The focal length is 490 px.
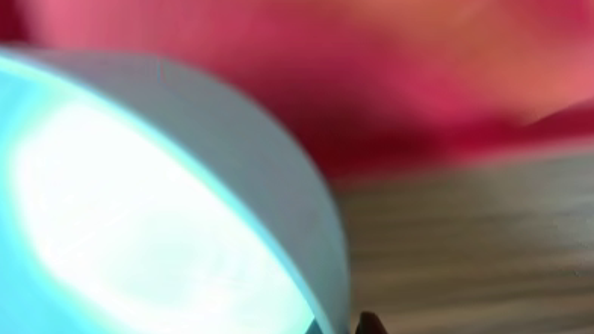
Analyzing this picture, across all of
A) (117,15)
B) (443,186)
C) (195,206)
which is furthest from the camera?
(443,186)

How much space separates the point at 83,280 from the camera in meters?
0.136

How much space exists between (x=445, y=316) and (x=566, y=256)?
0.063m

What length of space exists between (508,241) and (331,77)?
4.25 inches

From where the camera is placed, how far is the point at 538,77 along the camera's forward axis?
0.617 ft

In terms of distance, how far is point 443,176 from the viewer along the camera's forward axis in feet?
0.652

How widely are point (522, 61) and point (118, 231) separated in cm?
15.7

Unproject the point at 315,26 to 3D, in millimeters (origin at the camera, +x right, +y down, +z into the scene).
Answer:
(7, -51, 178)

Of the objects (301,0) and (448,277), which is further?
(448,277)

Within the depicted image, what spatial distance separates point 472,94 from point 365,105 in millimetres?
43

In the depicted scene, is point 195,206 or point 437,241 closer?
point 195,206

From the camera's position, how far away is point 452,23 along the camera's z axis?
0.180m

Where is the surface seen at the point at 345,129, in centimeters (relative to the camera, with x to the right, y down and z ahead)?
(1.9, -1.5, 18.9)

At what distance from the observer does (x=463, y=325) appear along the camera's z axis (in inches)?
8.69

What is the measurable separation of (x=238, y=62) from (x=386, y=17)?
0.186ft

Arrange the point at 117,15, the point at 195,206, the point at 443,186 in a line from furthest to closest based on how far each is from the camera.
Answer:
1. the point at 443,186
2. the point at 117,15
3. the point at 195,206

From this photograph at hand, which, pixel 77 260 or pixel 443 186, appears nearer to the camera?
pixel 77 260

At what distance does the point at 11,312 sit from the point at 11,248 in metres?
0.016

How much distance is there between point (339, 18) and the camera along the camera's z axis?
17.7 centimetres

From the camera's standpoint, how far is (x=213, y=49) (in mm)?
178

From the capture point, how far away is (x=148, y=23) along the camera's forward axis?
17.4cm

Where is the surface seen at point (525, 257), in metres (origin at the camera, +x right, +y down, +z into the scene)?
(0.104, 0.041, 0.213)

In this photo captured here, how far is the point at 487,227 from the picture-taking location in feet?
0.679
